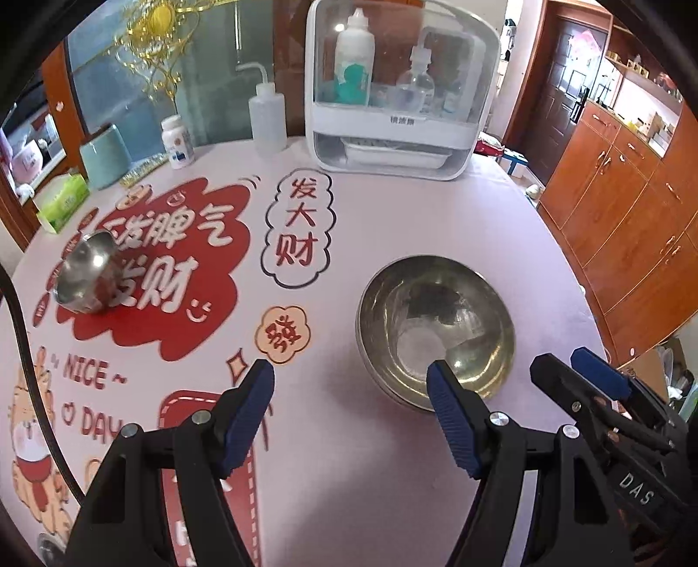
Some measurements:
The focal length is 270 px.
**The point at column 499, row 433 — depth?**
Roughly 6.5 cm.

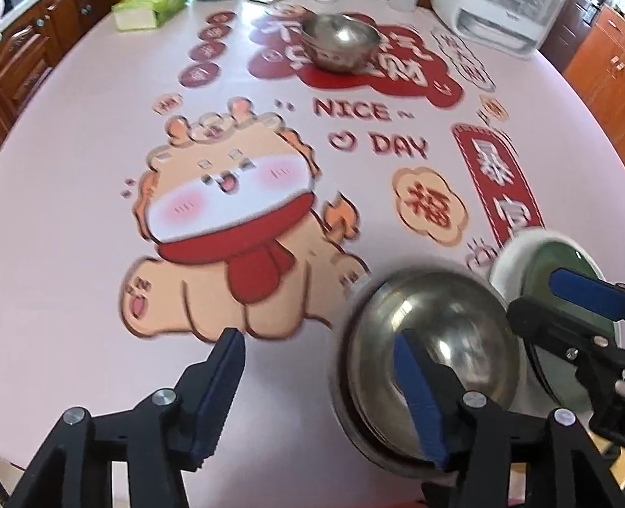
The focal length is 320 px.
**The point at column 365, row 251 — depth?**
Roughly 27.6 cm.

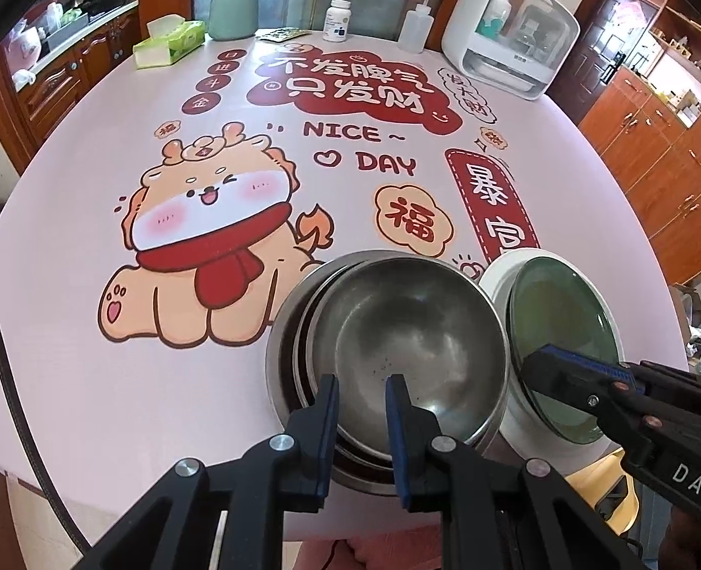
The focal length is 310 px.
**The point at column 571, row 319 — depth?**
Roughly 24.2 cm.

